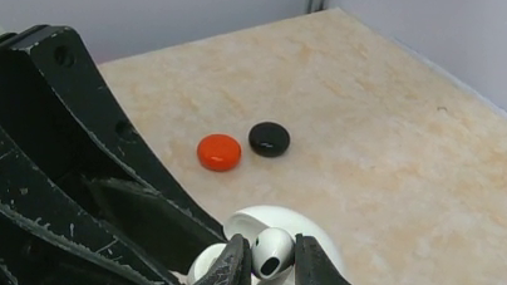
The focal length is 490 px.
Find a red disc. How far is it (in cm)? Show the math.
Location: (217, 150)
Opposite edges: (197, 152), (240, 152)
Span in pixels = 240 − 197 = 43 px
Real span ≈ 4.6 cm
Depth = focal length × real span ÷ span in pixels = 490 × 4.6 ÷ 43 = 52.4 cm
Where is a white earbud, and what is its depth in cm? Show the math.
Location: (272, 249)
Opposite edges: (272, 227), (272, 279)
Span in pixels = 279 − 227 = 52 px
Real span ≈ 1.5 cm
Depth = focal length × real span ÷ span in pixels = 490 × 1.5 ÷ 52 = 14.1 cm
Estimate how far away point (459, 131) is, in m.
0.666
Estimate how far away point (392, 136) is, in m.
0.637
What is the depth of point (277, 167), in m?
0.562
